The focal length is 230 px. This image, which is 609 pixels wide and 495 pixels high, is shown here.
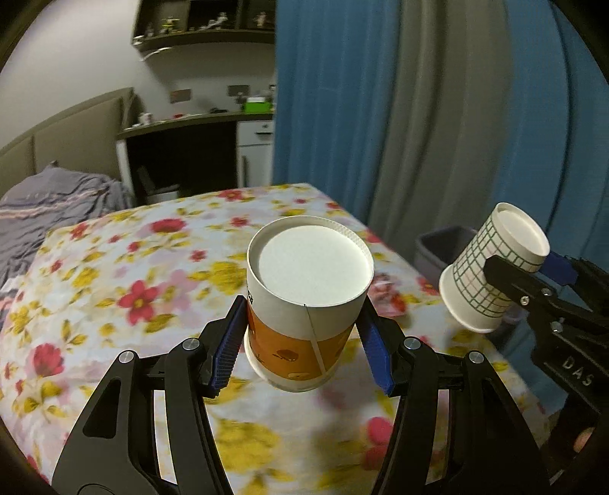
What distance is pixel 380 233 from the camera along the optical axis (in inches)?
24.72

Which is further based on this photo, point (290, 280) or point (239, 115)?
point (239, 115)

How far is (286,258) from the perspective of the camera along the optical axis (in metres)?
0.097

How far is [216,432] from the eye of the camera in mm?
143

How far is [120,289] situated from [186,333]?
147 mm

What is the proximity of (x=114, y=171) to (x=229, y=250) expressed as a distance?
1386mm

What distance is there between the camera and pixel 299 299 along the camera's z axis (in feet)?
0.269

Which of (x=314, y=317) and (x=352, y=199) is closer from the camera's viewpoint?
(x=314, y=317)

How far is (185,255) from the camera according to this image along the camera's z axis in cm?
34.5

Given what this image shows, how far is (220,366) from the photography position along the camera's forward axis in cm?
7.0

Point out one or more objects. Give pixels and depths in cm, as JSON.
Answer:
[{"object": "flowered table", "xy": [152, 286], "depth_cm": 28.1}]

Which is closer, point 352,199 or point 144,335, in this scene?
point 144,335

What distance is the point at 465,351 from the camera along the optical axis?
22.0 cm

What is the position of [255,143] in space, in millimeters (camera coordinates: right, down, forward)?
(-271, -577, 1253)

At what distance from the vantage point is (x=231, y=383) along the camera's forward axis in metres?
0.189

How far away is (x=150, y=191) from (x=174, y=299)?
1.398 metres

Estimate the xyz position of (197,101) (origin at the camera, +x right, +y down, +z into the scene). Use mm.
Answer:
(-797, -1072, 1400)

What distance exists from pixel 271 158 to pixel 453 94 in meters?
1.106
